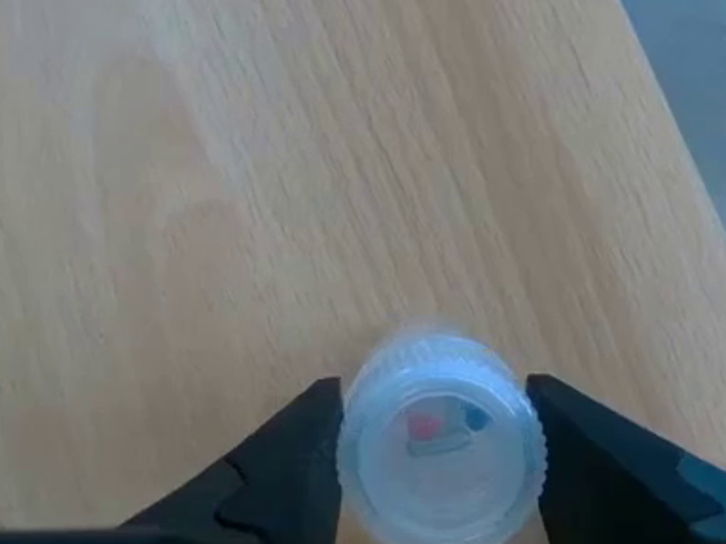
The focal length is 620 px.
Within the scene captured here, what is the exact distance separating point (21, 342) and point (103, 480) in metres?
0.038

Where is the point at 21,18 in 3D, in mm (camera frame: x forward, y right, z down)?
(153, -83, -61)

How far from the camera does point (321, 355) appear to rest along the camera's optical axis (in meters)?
0.150

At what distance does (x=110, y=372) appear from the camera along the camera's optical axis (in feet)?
0.480

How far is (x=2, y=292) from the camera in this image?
14.7cm

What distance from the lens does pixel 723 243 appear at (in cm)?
15.8

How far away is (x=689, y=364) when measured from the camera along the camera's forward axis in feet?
0.506

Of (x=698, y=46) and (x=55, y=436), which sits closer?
(x=55, y=436)

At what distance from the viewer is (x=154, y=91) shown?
0.502 ft

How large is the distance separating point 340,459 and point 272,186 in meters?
0.081

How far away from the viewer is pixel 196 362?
14.8 cm

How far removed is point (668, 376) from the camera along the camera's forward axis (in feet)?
0.504

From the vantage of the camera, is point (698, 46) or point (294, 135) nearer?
point (294, 135)

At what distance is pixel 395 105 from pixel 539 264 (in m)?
0.054

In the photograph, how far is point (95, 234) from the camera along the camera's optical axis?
0.149 m

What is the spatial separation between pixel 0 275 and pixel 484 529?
0.409ft

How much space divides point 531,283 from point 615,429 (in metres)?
0.076

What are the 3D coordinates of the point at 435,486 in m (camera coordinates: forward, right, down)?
(0.090, 0.011, 0.032)

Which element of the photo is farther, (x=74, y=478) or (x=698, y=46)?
(x=698, y=46)

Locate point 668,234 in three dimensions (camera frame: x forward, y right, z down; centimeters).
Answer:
(15.7, 8.0, -1.0)

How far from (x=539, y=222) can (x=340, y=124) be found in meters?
0.056
